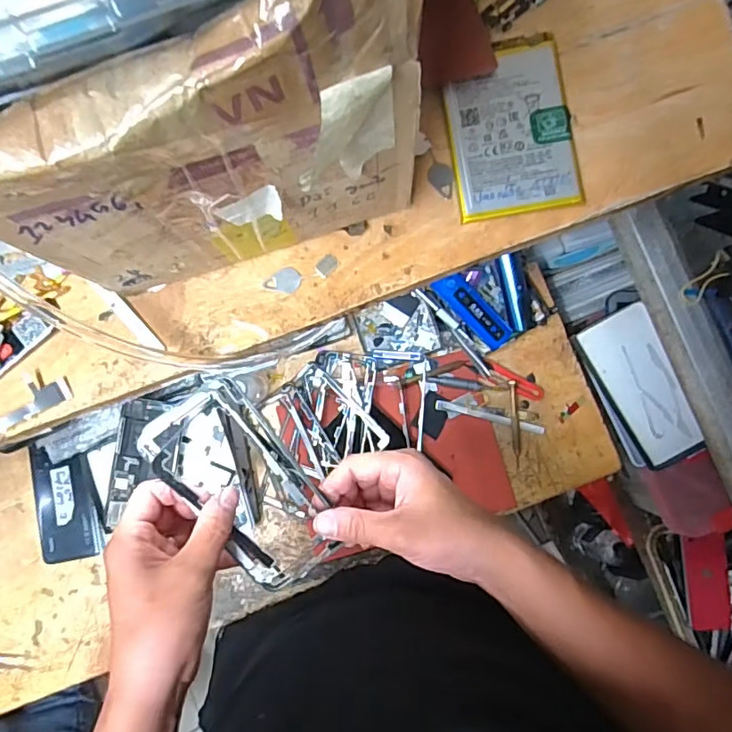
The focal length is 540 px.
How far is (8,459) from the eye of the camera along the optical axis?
0.691 meters

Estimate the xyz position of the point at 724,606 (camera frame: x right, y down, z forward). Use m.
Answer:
(0.501, 0.337, 0.756)

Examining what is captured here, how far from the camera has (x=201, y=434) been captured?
654 mm

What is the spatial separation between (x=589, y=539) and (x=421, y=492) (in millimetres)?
956

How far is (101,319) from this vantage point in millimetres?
301

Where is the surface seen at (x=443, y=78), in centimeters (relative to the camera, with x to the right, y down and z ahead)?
(4.2, -15.8, 29.8)

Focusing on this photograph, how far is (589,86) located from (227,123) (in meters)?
0.237

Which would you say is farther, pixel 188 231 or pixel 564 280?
pixel 564 280

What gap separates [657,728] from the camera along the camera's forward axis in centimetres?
33.5

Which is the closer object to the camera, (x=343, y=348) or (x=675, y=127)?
(x=675, y=127)

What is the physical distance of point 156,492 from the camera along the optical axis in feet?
1.250

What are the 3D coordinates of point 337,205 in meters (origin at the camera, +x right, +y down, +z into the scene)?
(-0.014, -0.077, 0.260)

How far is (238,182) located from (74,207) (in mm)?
58

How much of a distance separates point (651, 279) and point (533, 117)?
0.799 ft

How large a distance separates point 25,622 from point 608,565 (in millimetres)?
1094

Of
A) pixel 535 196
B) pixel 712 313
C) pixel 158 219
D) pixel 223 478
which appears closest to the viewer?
pixel 158 219

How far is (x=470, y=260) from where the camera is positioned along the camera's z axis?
0.299 metres

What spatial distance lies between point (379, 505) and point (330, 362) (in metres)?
0.277

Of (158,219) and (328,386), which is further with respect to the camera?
(328,386)

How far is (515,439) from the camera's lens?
2.233 ft

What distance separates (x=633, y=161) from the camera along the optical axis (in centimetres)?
30.1

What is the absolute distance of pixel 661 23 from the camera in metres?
0.302

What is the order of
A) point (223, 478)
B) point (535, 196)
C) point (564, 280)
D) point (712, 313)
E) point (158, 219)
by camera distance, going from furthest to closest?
point (564, 280) > point (223, 478) > point (712, 313) > point (535, 196) > point (158, 219)
